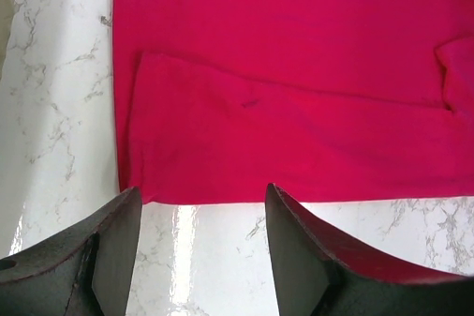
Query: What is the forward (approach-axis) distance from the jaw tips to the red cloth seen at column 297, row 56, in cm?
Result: 24.6cm
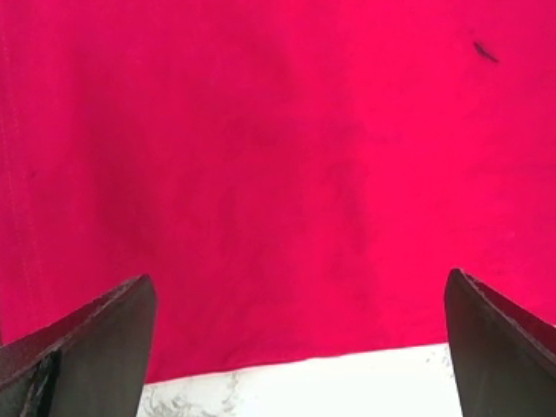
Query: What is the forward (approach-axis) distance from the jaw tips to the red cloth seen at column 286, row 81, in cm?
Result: 18.1cm
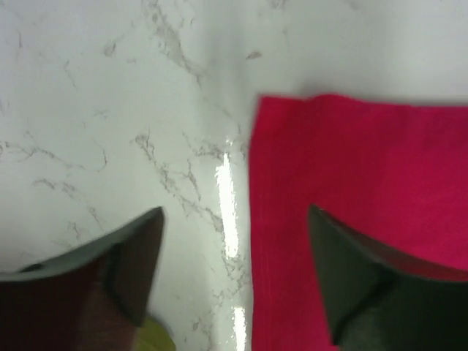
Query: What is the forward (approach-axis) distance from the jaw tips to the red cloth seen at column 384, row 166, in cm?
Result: 7.0cm
